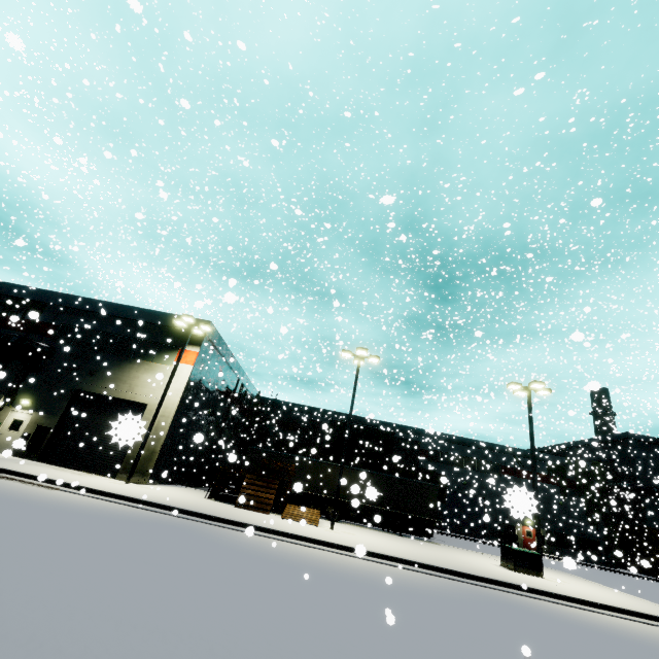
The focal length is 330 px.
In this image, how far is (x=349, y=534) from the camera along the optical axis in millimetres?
16484

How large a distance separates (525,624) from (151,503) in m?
13.2

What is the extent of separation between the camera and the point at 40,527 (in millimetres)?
7805

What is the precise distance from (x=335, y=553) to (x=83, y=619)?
9.98 m

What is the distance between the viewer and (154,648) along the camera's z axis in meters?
4.01

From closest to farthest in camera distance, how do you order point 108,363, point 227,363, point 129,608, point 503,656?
point 129,608 → point 503,656 → point 108,363 → point 227,363

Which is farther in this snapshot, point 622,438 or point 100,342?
point 622,438

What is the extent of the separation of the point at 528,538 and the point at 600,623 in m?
34.1

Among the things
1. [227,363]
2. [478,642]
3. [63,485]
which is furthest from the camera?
[227,363]

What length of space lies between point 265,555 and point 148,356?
1755cm

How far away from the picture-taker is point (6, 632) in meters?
3.70

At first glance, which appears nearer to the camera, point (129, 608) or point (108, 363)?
point (129, 608)

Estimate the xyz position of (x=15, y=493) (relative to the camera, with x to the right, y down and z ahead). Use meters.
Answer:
(-10.36, 5.42, 10.88)

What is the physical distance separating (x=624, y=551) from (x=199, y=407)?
2121 inches

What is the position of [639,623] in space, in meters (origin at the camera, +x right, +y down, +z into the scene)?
(11.04, 10.46, 11.72)

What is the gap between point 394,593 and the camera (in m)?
8.73

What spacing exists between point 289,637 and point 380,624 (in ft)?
7.57

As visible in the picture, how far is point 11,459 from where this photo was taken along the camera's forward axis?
1734cm

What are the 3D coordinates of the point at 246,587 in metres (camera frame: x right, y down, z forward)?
(-1.71, 5.31, 6.79)

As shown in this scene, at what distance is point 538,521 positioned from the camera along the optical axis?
17.4 meters

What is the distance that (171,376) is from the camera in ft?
66.5

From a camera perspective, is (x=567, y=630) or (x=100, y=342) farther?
(x=100, y=342)

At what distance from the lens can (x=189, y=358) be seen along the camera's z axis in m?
22.6
